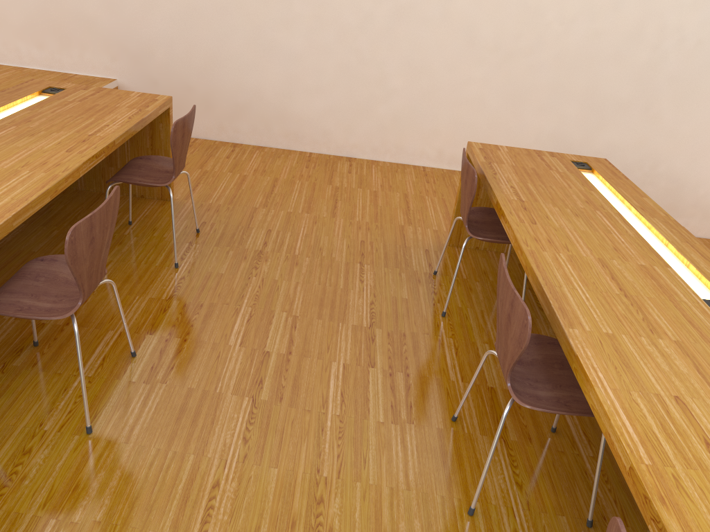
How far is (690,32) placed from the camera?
4.34 meters

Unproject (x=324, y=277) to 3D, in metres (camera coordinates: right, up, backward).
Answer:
(-0.15, -0.06, -3.02)

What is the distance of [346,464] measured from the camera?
195 centimetres

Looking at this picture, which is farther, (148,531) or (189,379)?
(189,379)

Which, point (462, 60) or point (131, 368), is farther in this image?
point (462, 60)

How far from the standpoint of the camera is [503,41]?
4.40 metres

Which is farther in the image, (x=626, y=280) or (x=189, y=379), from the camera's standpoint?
(x=189, y=379)

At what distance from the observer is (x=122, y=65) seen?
4.53 metres

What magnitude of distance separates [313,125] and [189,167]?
3.46ft

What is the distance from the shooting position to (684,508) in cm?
114

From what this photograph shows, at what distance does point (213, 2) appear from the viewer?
4316 millimetres

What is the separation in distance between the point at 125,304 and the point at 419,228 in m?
1.79

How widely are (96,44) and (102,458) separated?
3589mm

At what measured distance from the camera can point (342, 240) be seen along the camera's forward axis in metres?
3.42

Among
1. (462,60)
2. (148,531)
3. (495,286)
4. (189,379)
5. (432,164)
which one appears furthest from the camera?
(432,164)

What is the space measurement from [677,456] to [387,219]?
8.64ft

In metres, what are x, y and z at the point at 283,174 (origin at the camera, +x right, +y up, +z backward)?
(-0.49, 0.63, -4.26)

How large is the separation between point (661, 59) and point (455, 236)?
2.29 meters

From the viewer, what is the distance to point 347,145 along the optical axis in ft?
15.6

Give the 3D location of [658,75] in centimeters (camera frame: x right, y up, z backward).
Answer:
(221, 139, -448)

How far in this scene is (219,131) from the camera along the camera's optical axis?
4.73 meters

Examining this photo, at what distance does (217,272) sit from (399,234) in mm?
1149

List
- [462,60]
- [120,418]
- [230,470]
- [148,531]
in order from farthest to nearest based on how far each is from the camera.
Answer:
[462,60] > [120,418] > [230,470] > [148,531]
